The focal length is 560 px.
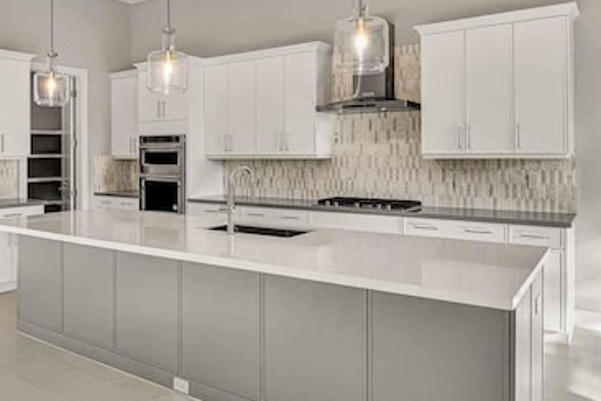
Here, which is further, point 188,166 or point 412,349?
point 188,166

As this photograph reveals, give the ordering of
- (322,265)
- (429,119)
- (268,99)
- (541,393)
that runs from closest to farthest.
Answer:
(322,265) → (541,393) → (429,119) → (268,99)

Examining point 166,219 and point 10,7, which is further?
point 10,7

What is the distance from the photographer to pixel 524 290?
213 centimetres

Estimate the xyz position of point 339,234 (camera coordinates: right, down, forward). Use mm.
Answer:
(217, 188, 3320)

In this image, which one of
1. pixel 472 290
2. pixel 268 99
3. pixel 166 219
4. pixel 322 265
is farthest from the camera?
pixel 268 99

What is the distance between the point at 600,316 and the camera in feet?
14.8

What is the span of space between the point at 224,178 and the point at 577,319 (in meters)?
3.65

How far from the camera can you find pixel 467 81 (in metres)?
4.46

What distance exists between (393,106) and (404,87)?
1.62 feet

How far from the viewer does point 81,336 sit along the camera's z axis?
3.72 meters

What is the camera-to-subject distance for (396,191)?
207 inches

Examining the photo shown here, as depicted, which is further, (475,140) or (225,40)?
(225,40)

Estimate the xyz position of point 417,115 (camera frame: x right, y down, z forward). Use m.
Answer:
(1.05, -0.77, 5.07)

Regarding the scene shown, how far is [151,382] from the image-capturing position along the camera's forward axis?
3.31 metres

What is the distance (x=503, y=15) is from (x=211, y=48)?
10.9ft

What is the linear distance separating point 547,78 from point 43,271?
12.9ft

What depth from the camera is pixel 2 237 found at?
5212 millimetres

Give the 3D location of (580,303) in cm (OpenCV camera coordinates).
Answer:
(212, 76, 456)

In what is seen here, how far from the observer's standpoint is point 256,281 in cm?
284

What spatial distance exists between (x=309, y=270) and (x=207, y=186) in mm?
3923

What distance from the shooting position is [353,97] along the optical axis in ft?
17.0

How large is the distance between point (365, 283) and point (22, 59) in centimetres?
483
